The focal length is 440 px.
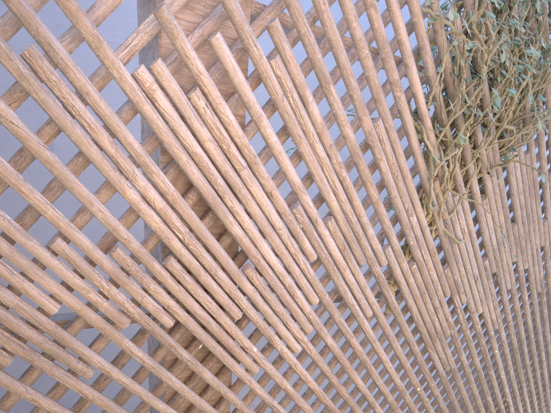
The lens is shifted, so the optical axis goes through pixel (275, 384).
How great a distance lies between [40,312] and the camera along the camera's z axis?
106cm

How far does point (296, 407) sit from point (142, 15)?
4.14 ft

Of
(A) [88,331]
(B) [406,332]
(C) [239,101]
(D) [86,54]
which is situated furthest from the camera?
(A) [88,331]

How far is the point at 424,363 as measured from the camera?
2073mm

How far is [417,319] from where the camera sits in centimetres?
191

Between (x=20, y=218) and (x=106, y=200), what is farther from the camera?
(x=106, y=200)

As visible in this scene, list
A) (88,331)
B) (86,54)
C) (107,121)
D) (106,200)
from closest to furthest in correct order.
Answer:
(107,121), (106,200), (86,54), (88,331)

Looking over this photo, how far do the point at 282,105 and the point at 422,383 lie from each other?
59.2 inches

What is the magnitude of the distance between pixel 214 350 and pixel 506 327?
2.02 m

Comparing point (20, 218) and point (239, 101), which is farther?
point (239, 101)

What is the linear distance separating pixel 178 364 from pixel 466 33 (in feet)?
5.00

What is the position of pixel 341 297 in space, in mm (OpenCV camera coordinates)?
(241, -317, 1608)

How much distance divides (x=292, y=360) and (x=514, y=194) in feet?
4.47

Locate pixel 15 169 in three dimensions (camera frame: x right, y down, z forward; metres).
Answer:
(-0.54, -0.45, 0.92)

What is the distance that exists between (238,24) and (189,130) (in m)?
0.26

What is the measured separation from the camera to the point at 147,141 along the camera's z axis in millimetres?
1062

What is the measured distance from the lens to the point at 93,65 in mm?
2134

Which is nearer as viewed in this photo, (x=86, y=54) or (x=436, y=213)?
(x=436, y=213)

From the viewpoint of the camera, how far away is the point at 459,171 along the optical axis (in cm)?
170

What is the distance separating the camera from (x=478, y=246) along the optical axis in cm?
198

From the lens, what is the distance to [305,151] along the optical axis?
4.15 feet

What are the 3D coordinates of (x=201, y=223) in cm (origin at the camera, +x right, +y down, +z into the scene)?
(-19, -42, 116)

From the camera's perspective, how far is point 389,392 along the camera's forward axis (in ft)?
6.57
